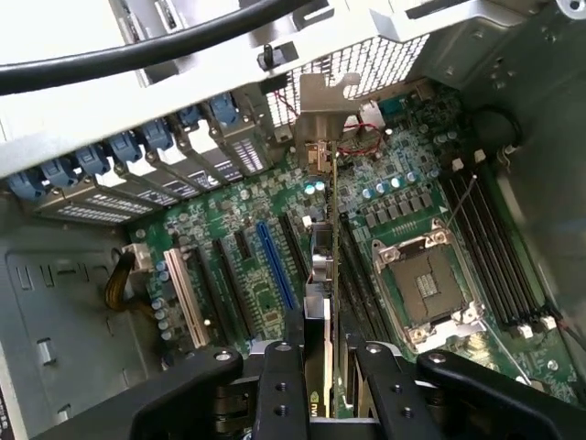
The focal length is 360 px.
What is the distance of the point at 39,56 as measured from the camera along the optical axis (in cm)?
35.8

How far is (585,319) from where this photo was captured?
0.27 metres

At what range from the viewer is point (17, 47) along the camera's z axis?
1.179ft

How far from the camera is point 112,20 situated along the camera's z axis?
1.176 feet

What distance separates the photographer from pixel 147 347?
0.30 m

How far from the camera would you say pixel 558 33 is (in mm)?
188

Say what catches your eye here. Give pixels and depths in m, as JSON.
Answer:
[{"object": "gpu", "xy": [332, 237], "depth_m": 0.159}, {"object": "open processor socket", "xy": [425, 285], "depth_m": 0.307}, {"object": "motherboard", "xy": [228, 221], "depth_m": 0.322}]

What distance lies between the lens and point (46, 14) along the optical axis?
362 millimetres

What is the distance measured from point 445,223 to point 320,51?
0.20 metres

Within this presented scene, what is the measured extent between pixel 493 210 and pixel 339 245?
0.14m

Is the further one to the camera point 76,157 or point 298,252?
point 298,252

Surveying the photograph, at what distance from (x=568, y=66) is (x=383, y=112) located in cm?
13.7

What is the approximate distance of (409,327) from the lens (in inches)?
11.95

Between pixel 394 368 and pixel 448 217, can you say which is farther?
pixel 448 217

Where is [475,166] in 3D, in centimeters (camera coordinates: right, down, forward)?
(15.7, -5.0, 30.7)

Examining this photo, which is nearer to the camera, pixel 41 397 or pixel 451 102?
pixel 41 397

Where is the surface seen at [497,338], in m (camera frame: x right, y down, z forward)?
(0.173, 0.096, 0.300)

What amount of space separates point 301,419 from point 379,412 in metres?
0.02
